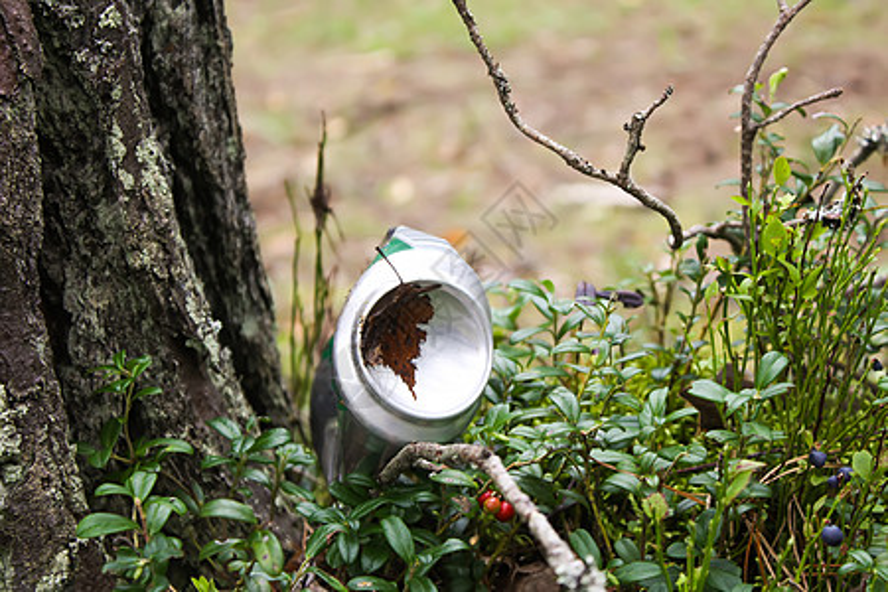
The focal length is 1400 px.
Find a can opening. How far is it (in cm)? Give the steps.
Pixel: (435, 360)
Opposite edges: (407, 415), (464, 296)
Size in pixels = √((464 - 407)² + (415 - 296)²) = 132 px
Physical size ≈ 4.8 cm
Depth = focal length × physical size / size in pixels = 1400 × 4.8 / 132 = 50.9 cm
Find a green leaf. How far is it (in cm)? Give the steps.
Pixel: (103, 525)
Opposite edges: (77, 527), (135, 523)
Size in pixels = √((135 - 77)² + (527 - 523)²) = 58 px
Physical size ≈ 2.0 cm
Depth = focal length × physical size / size in pixels = 1400 × 2.0 / 58 = 48.3 cm
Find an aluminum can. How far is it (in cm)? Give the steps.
Pixel: (439, 364)
Opposite edges: (340, 478), (456, 253)
Size in pixels = √((456 - 340)² + (478 - 253)²) = 253 px
Physical size ≈ 9.3 cm
Depth = focal length × physical size / size in pixels = 1400 × 9.3 / 253 = 51.5 cm
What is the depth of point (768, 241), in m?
0.473
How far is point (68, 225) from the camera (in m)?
0.506
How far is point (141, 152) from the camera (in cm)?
51.5
